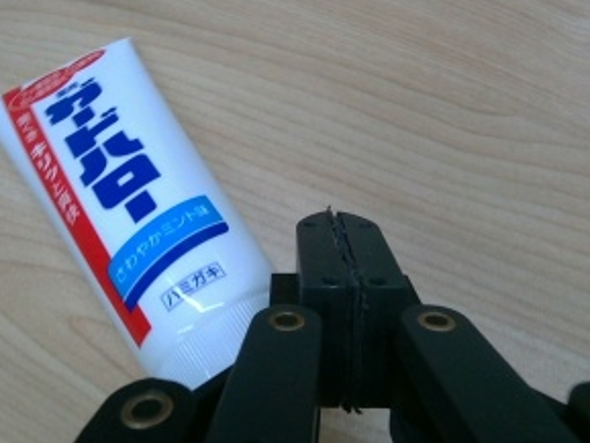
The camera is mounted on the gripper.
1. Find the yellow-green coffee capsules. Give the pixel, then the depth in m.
Not visible.
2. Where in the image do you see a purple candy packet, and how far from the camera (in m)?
Purple candy packet not found.
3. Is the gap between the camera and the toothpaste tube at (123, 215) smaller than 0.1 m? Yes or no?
No.
